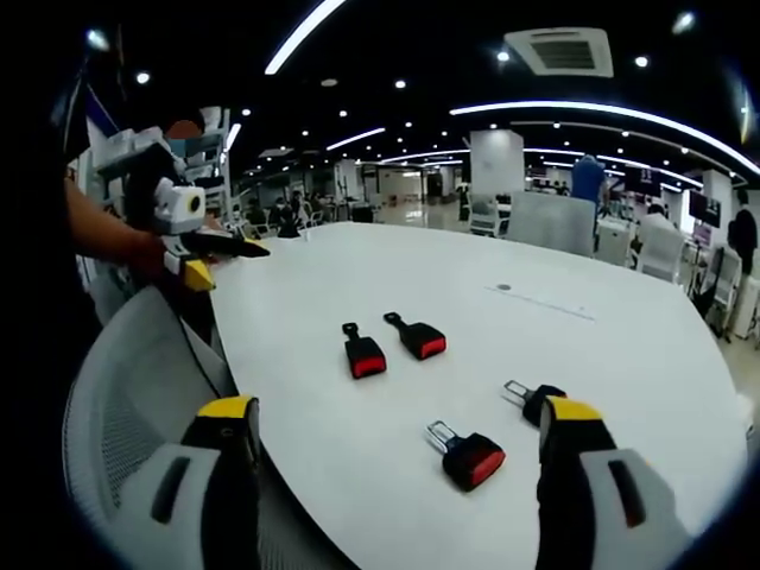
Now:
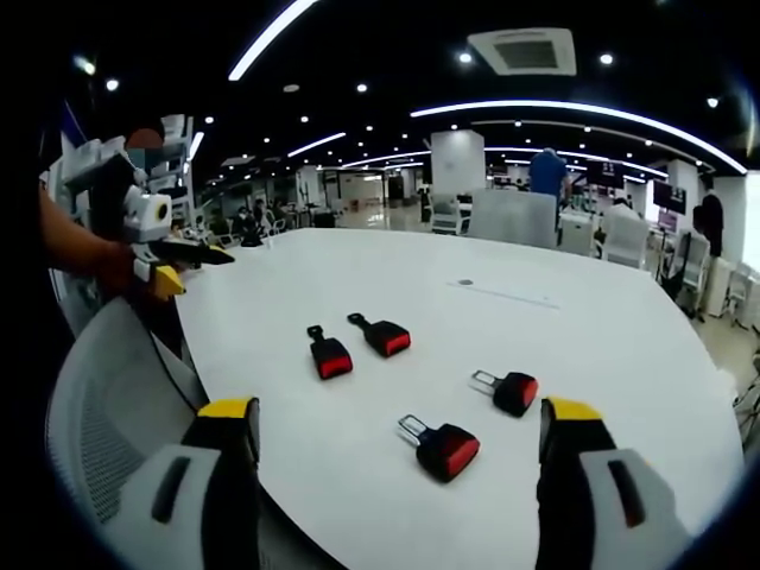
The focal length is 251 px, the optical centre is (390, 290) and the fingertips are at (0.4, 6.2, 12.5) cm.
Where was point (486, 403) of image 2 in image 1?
[515, 414]
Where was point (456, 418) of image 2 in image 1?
[485, 428]
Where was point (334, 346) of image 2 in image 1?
[369, 345]
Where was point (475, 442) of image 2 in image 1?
[501, 453]
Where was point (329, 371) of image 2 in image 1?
[362, 370]
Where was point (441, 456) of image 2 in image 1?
[467, 465]
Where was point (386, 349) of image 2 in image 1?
[421, 352]
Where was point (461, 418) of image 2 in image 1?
[489, 428]
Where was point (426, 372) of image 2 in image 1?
[459, 377]
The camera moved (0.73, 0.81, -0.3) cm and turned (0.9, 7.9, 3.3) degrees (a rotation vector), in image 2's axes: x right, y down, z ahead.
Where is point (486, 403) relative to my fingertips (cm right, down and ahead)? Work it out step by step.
Match in image 1: (515, 414)
Lens distortion: too large to triangulate
Depth ≈ 27.4 cm
Right of the camera ≈ 12.0 cm
Down from the camera ≈ 14.0 cm
From the fingertips = (right, down, depth) - fingertips = (12.0, 14.0, 27.4) - (0.4, 6.2, 12.5) = (11.6, 7.8, 14.9) cm
Between the fingers? no
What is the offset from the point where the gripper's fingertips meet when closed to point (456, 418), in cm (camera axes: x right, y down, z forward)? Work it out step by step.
Match in image 1: (485, 428)
Lens distortion: too large to triangulate
Depth ≈ 25.7 cm
Right of the camera ≈ 7.7 cm
Down from the camera ≈ 14.8 cm
From the fingertips = (right, down, depth) - fingertips = (7.7, 14.8, 25.7) - (0.4, 6.2, 12.5) = (7.3, 8.6, 13.2) cm
Between the fingers? no
